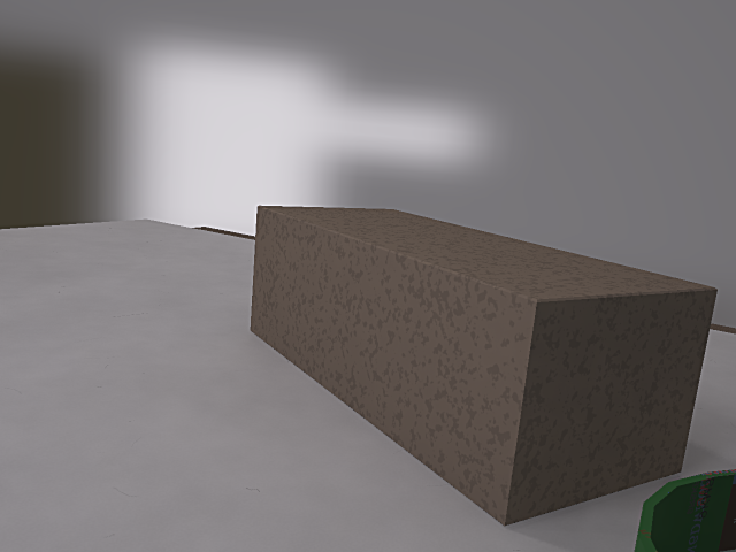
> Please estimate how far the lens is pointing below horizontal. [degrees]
12
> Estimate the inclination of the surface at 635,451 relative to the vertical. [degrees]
0
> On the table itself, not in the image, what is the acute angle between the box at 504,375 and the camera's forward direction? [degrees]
32
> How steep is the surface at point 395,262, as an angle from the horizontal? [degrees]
90
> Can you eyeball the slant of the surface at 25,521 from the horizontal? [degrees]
0
